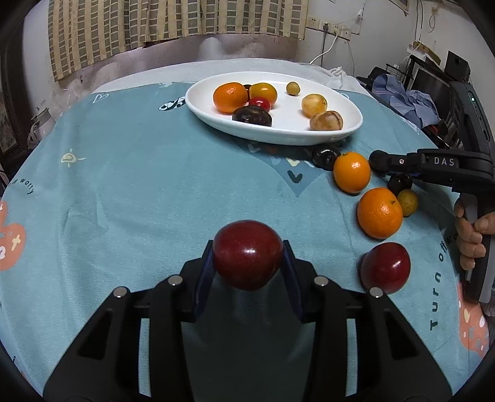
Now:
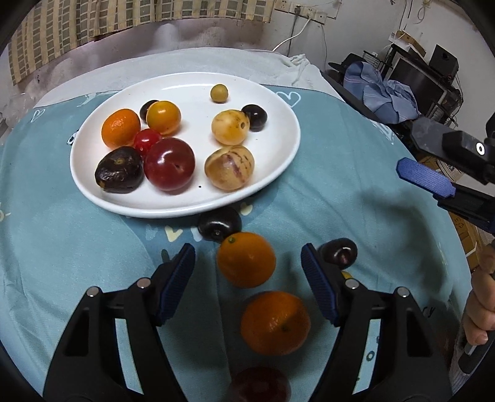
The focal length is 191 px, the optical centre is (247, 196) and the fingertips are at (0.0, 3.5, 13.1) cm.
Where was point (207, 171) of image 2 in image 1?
[316, 122]
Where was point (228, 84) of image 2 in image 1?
[299, 83]
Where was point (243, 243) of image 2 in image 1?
[351, 155]
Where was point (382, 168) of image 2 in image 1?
[417, 143]
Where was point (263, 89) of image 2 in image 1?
[326, 88]
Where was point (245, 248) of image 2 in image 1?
[353, 158]
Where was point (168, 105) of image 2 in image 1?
[268, 86]
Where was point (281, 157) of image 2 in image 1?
[354, 123]
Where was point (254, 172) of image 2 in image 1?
[343, 125]
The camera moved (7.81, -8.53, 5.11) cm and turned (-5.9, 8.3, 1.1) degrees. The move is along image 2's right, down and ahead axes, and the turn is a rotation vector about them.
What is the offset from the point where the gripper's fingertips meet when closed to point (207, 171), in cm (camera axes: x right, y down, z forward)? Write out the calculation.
Same point in image 1: (316, 122)
Lens distortion: too large to triangulate
Estimated depth ≈ 14.3 cm
Right of the camera = (x − centre x) × depth / focal length = (207 − 247) × 14.3 / 191 = -3.0 cm
Down from the camera = (y − centre y) × depth / focal length = (171 − 196) × 14.3 / 191 = -1.9 cm
Offset = (right, down, depth) − fingertips = (-3.0, -1.9, 14.3) − (0.0, 3.5, 13.1) = (-3.0, -5.4, 1.2) cm
Between the fingers? no
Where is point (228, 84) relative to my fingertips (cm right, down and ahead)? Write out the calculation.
Same point in image 1: (299, 83)
Lens distortion: too large to triangulate
Estimated depth ≈ 25.4 cm
Right of the camera ≈ -2.9 cm
Down from the camera ≈ -17.1 cm
Offset = (right, down, depth) − fingertips = (-2.9, -17.1, 25.4) − (0.0, 3.5, 13.1) = (-2.9, -20.6, 12.3) cm
Between the fingers? no
